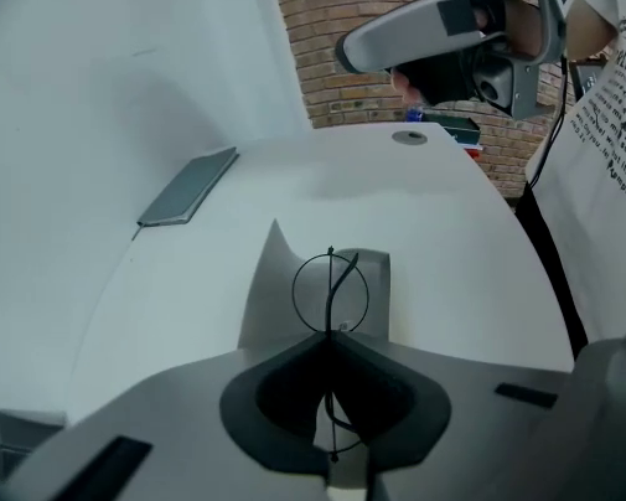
[INFO] the point at <205, 158> camera depth: 41.7cm.
[INFO] the point at <341, 247> camera range: 19.6cm.
[INFO] depth reading for the point at <233, 79>: 53.3cm.
[INFO] line length the point at <372, 294> to the point at <205, 158>: 50.2cm.
[INFO] the point at <353, 181> z distance from camera: 25.9cm.
[INFO] depth to the point at <420, 243>: 17.6cm.
